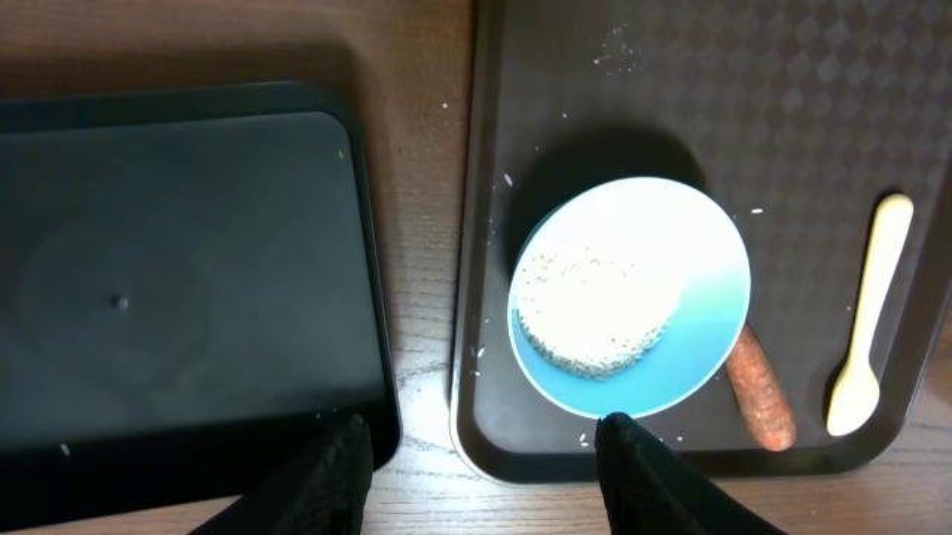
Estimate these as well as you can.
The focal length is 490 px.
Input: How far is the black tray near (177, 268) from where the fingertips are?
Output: 0.212 m
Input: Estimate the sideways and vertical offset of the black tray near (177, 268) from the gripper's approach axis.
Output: left: 0.151 m, down: 0.034 m
